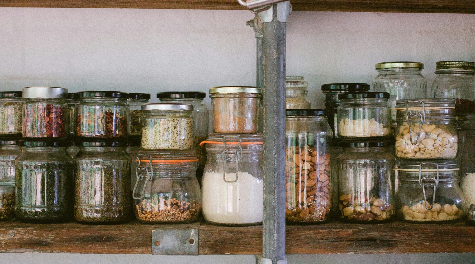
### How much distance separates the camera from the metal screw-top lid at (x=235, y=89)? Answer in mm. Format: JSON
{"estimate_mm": 935}

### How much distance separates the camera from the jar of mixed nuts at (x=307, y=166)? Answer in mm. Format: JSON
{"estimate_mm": 935}

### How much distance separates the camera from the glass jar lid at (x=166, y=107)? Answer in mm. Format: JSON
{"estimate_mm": 925}

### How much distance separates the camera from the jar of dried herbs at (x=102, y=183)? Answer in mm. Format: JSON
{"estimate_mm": 935}

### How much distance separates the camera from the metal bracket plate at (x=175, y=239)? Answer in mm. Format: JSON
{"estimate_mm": 891}

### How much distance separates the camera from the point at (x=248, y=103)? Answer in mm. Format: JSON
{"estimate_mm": 947}

